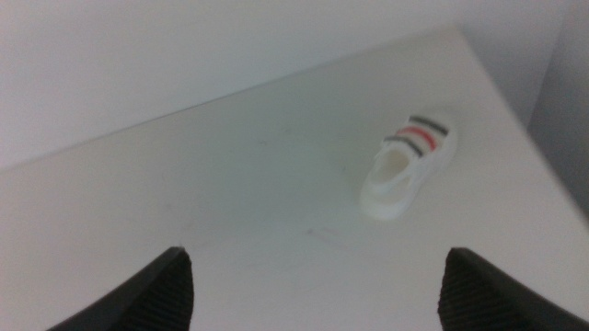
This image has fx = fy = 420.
From the hand's current position, the shoe near [418, 151] is to the right.
The forward offset of the shoe near [418, 151] from the gripper's fingertips along the approach axis is 286 millimetres.
